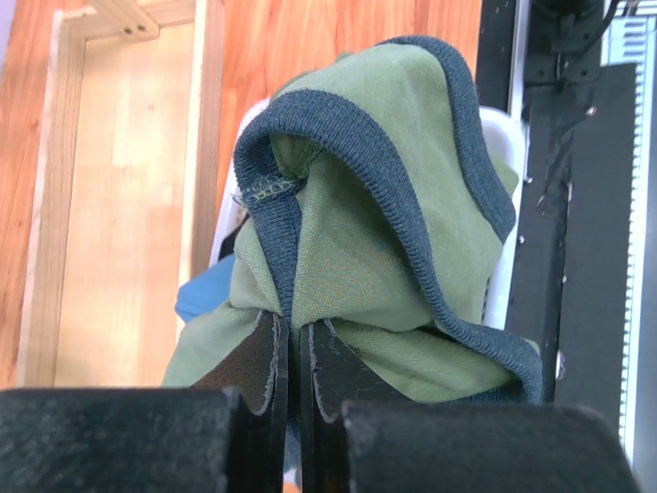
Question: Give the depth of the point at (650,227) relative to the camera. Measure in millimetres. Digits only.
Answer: 448

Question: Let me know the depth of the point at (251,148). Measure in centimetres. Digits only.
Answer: 11.7

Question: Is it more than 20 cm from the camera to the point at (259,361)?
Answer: no

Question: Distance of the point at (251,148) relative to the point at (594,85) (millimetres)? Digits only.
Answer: 486

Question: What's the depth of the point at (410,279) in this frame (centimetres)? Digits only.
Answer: 13.1

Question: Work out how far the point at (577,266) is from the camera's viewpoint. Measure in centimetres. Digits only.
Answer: 45.6

